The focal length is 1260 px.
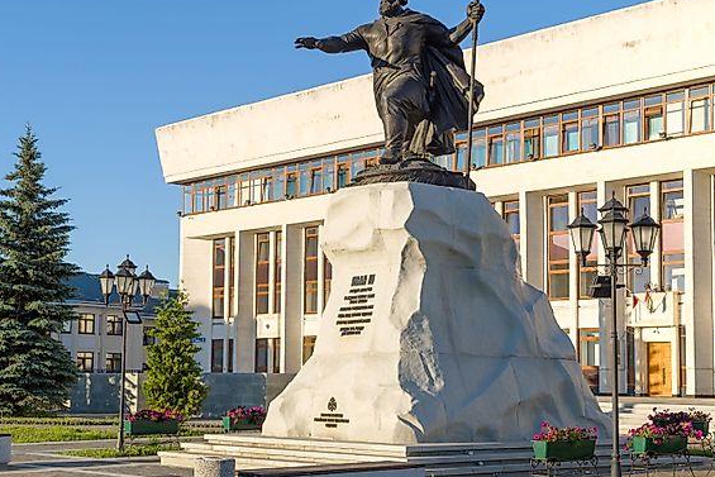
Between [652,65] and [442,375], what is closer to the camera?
[442,375]

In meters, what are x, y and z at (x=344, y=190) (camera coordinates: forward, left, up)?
(19.85, 0.20, 0.76)

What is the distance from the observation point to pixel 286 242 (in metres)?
61.8

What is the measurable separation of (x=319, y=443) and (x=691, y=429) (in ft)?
20.0

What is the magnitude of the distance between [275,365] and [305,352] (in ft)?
7.74

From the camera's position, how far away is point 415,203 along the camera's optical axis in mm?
18903

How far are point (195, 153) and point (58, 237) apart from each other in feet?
82.0

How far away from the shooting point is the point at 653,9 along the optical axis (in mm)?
45436

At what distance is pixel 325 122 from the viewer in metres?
59.2

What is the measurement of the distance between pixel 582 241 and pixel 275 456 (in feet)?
18.7

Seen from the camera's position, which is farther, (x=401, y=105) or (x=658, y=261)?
(x=658, y=261)

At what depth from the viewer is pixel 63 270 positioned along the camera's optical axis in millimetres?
42401

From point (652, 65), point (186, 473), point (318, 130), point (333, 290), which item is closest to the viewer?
point (186, 473)

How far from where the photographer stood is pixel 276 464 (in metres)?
18.1

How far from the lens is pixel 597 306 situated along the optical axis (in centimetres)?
4865

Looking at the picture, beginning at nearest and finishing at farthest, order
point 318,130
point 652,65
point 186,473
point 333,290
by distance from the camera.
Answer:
point 186,473 < point 333,290 < point 652,65 < point 318,130

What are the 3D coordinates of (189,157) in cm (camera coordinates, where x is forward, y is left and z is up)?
(6745, 904, 435)

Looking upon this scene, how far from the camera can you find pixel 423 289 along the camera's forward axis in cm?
1885

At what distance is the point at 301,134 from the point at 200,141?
8393 millimetres

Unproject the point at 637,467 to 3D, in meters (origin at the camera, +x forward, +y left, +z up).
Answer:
(19.63, -4.27, -3.50)

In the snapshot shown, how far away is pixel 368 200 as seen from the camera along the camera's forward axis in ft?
63.8

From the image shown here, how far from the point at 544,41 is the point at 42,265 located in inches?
827
